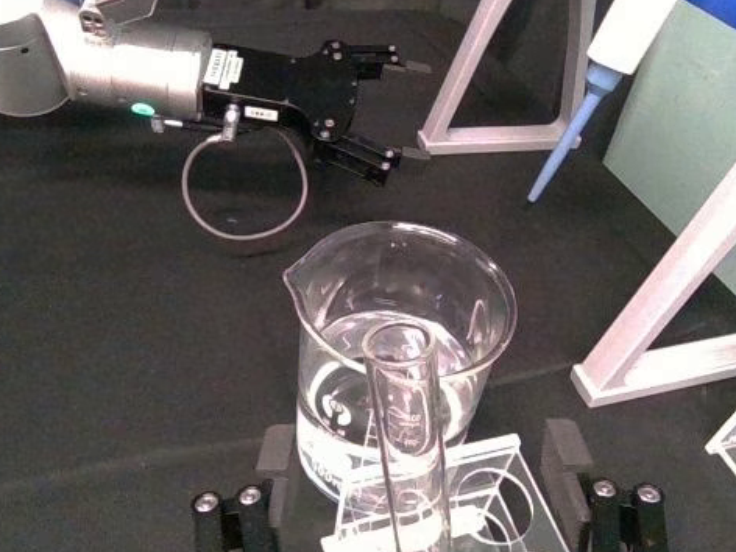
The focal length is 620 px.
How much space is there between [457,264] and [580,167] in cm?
34.2

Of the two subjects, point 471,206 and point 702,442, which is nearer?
point 702,442

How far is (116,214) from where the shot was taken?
1.480 feet

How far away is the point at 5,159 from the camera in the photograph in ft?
1.589

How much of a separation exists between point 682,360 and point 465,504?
0.196 m

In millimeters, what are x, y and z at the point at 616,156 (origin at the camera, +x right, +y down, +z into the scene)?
(402, -193, 978)

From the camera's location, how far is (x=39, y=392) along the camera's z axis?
0.341 m

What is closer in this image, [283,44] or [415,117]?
[415,117]

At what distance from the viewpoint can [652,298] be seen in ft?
1.086

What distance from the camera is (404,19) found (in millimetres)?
793

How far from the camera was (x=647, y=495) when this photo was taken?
5.39 inches

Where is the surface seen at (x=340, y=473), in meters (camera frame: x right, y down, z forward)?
(-0.012, 0.089, 0.281)

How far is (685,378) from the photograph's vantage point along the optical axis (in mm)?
385

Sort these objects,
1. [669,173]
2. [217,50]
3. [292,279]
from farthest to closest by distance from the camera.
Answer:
[669,173] > [217,50] > [292,279]

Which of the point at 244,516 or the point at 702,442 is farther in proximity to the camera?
the point at 702,442

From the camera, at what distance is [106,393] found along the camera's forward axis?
0.344m

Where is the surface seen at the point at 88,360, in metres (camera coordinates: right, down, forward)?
(-0.162, 0.049, 0.359)

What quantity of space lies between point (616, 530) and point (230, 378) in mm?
265

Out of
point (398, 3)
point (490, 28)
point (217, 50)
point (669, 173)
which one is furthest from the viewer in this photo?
point (669, 173)

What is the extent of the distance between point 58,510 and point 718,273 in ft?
2.736

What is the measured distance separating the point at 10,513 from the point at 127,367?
0.303 ft

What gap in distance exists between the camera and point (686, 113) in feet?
2.711

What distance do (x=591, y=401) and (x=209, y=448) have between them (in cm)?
22.2
